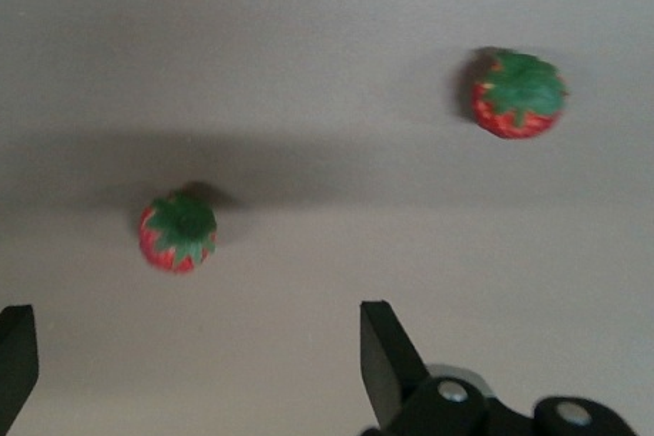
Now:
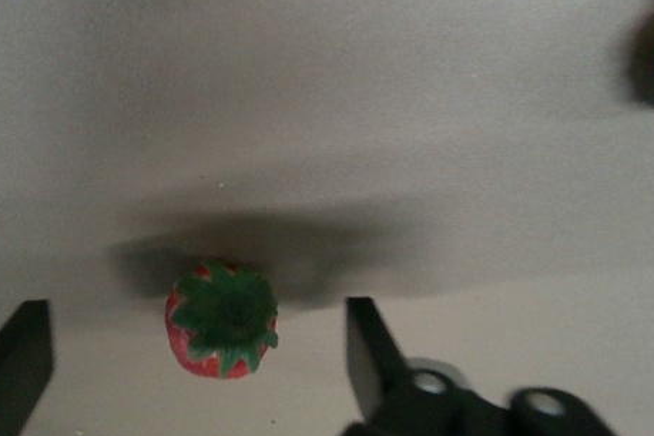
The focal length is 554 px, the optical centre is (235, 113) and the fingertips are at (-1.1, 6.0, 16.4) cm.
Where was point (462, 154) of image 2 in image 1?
[351, 138]
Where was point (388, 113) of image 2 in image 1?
[306, 104]
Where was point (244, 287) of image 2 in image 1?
[195, 211]
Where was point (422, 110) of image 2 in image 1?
[328, 105]
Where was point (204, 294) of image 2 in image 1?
[168, 213]
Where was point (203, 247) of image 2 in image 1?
[169, 183]
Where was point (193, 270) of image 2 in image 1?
[161, 195]
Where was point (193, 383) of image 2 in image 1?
[152, 277]
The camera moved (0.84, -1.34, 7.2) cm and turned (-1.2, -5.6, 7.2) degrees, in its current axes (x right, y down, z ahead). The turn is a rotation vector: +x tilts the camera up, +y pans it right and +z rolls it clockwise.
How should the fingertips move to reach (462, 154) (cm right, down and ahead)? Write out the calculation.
Match in image 1: (351, 138)
Lens distortion: small
Corrected for the turn = (351, 138) rotated by (1.2, 5.6, -7.2) degrees = (410, 108)
Parallax in x = 410 - 462 = -52 px
Pixels from centre = 410 - 235 = 175 px
Depth = (focal length * move right - pixels from centre * move ahead) / parallax = (554 * 0.84 - 175 * 7.2) / (-52) = (465.36 - 1260) / (-52) = -794.64 / (-52) = 15.3 cm
Right of the camera = (x - centre x) * depth / focal length = (462 - 235) * 15.3 / 554 = 6.3 cm
Down from the camera = (y - centre y) * depth / focal length = (154 - 113) * 15.3 / 554 = 1.1 cm
Offset = (right, down, depth) - fingertips = (6.3, 1.1, 15.3) - (-1.1, 6.0, 16.4) = (7.4, -4.9, -1.1) cm
Between the fingers? no
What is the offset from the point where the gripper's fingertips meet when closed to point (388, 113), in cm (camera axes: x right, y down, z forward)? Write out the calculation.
Match in image 1: (306, 104)
Lens distortion: small
Corrected for the turn = (306, 104) rotated by (1.2, 5.6, -7.2) degrees = (359, 80)
Parallax in y = 80 - 113 = -33 px
Pixels from centre = 80 - 113 = -33 px
Depth = (focal length * move down - pixels from centre * move ahead) / parallax = (554 * (-1.34) - (-33) * 7.2) / (-33) = (-742.36 - (-237.6)) / (-33) = -504.76 / (-33) = 15.3 cm
Right of the camera = (x - centre x) * depth / focal length = (388 - 235) * 15.3 / 554 = 4.2 cm
Down from the camera = (y - centre y) * depth / focal length = (113 - 113) * 15.3 / 554 = 0.0 cm
Offset = (right, down, depth) - fingertips = (4.2, 0.0, 15.3) - (-1.1, 6.0, 16.4) = (5.3, -6.0, -1.1) cm
Between the fingers? no
